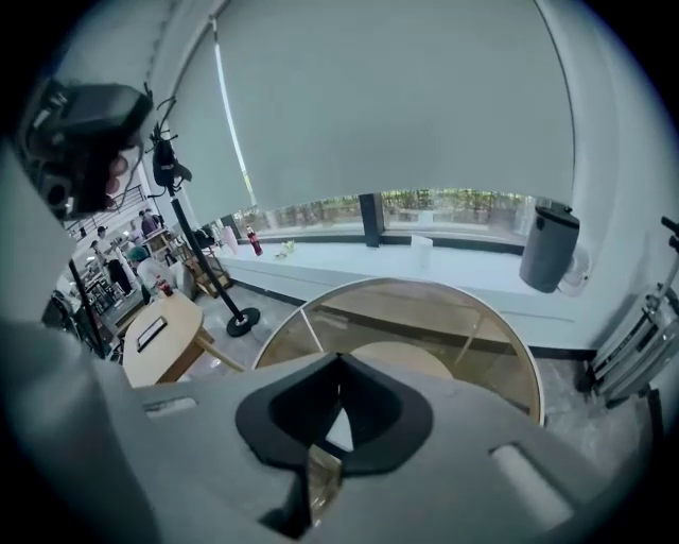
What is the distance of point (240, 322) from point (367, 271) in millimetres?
1101

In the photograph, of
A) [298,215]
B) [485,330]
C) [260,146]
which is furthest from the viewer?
[298,215]

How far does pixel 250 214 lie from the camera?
59.33 inches

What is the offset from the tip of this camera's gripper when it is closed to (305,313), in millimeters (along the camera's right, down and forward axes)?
(-99, 75, 367)

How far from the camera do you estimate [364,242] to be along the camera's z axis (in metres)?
0.950

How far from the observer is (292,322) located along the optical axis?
44.4 cm

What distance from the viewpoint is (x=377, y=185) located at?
0.649 m

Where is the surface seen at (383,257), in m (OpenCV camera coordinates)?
(0.215, -0.070, 0.774)

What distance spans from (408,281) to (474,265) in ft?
1.222

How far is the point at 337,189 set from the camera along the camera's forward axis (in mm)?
745

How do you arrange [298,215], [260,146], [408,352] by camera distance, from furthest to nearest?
[298,215], [260,146], [408,352]

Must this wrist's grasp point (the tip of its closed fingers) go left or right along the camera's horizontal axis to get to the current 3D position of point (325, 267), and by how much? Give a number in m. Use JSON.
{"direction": "left", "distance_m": 0.069}

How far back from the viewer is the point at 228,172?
1.041 metres

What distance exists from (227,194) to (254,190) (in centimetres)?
45.5

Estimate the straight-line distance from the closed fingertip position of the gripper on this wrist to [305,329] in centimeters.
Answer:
38.7

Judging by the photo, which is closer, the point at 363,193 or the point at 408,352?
the point at 408,352

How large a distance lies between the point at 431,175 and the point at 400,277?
1.414 ft

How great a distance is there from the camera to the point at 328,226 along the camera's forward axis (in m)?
1.147

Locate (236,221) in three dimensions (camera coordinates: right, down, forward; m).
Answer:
(-1.243, -0.603, 1.677)

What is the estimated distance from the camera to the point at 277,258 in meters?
1.058

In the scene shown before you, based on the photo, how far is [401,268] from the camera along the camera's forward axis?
0.672m

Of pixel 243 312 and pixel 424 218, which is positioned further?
pixel 243 312

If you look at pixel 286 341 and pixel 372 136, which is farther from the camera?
pixel 372 136

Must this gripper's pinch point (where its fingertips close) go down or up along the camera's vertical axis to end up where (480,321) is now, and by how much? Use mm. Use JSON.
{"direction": "down", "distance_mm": 85}

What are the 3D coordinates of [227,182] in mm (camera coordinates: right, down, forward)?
(-969, -774, 1110)

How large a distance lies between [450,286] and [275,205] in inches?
42.49

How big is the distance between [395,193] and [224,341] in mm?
1592
